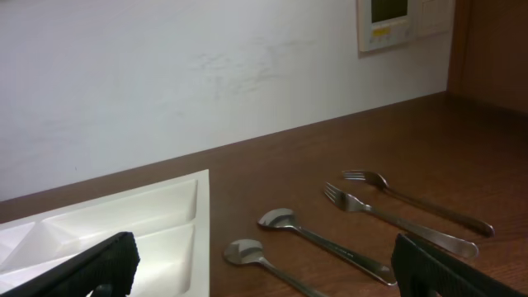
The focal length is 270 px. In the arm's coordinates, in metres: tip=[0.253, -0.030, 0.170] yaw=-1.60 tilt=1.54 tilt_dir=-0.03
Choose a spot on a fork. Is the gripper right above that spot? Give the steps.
Fork: pixel (463, 247)
Spot straight below the gripper: below the image
Gap right in the image ≈ 0.178 m
Gap up in the image ≈ 0.131 m
Image right, in the arm's axes = (cos(yaw), sin(yaw)) = (cos(-1.60), sin(-1.60)) = (-0.029, -1.000)
Image up, in the arm's axes = (-sin(yaw), cos(yaw)) = (1.000, -0.029)
Move = gap right × image right + gap up × image up = 0.178 × (-0.029, -1.000) + 0.131 × (1.000, -0.029) = (0.126, -0.182) m
Goal = tip + move = (0.253, -0.030) + (0.126, -0.182) = (0.379, -0.212) m
Length of the move = √(0.126² + (-0.182)²) = 0.221 m
Lined up (within 0.02 m)? 0.221 ≥ 0.02, so no
